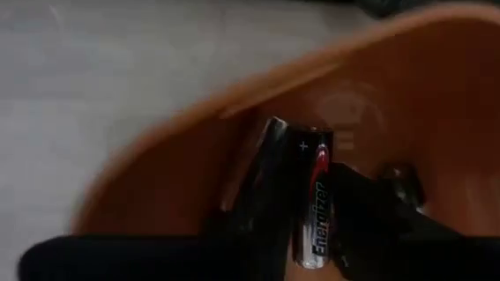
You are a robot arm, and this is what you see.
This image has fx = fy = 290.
[request] how far is the hand from the black-and-silver battery at the finger tips
[reply] I'd put it at 0.8 in.
